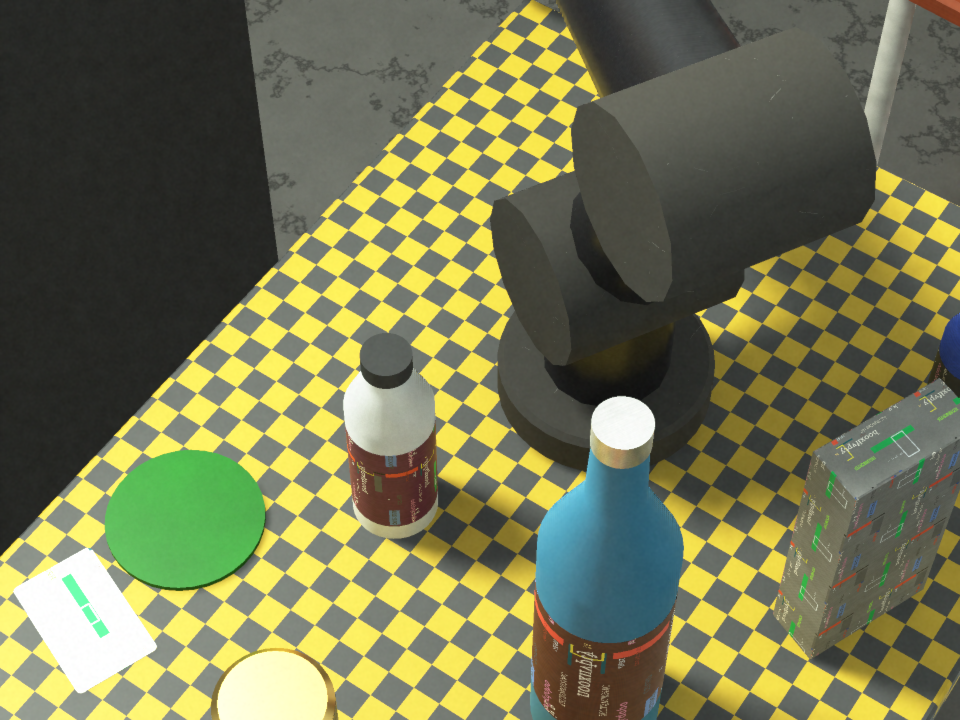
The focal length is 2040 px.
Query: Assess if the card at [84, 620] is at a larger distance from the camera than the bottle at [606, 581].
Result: yep
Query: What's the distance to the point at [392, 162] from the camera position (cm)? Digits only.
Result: 145
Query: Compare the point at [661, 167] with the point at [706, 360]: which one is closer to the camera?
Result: point at [661, 167]
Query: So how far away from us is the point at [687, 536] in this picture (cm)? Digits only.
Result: 127
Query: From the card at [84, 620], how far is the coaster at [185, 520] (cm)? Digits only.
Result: 9
